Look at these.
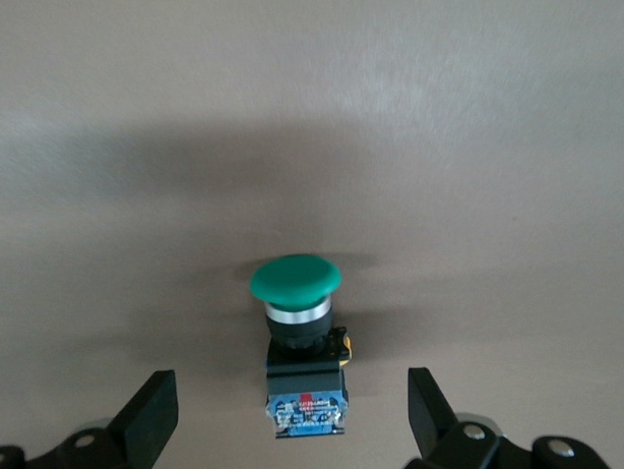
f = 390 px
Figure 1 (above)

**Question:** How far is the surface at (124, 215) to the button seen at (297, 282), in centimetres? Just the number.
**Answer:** 8.6

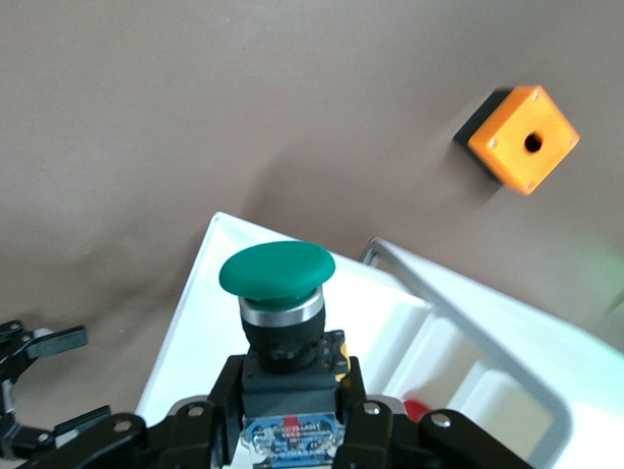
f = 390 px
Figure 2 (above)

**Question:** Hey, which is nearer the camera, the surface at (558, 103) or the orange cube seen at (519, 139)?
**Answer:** orange cube seen at (519, 139)

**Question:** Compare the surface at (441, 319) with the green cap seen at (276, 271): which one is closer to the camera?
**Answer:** green cap seen at (276, 271)

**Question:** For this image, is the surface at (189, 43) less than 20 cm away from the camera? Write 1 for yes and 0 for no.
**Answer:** 0

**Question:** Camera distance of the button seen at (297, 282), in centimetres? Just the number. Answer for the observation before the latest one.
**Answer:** 16.7

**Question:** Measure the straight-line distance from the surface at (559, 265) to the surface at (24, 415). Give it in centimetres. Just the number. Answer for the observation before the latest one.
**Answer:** 28.5

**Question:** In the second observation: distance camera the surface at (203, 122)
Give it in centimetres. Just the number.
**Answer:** 37.8

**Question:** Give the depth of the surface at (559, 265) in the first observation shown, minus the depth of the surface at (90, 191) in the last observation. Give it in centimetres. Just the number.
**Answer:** -19.4

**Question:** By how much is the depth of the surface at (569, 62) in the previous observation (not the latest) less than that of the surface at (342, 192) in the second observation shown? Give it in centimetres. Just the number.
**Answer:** 26.4

